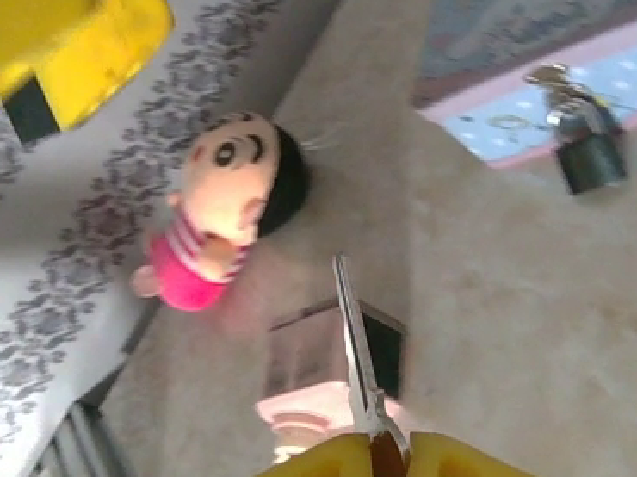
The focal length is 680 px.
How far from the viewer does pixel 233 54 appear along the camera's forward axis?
75.0 cm

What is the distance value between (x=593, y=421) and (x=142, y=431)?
42.8 centimetres

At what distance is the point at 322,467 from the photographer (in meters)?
0.082

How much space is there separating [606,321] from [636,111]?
11.5 centimetres

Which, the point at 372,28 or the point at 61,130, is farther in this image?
the point at 372,28

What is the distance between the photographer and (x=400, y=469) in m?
0.081

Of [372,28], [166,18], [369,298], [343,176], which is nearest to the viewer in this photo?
[166,18]

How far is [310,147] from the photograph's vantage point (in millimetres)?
625

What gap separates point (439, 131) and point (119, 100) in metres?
0.368

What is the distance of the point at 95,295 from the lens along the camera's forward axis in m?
0.739

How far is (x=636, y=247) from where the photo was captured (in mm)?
325

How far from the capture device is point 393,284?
45.2 centimetres

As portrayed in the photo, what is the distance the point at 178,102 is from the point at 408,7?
271mm

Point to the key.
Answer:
(360, 345)

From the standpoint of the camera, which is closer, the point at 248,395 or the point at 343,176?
the point at 248,395

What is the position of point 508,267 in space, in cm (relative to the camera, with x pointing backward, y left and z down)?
(-38.2, -10.9, 1.7)

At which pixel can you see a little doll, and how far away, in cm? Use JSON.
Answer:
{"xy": [222, 207], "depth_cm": 54.3}

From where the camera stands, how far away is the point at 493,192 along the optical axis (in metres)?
0.419

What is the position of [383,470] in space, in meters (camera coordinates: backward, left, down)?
(-0.081, -0.008, 0.028)
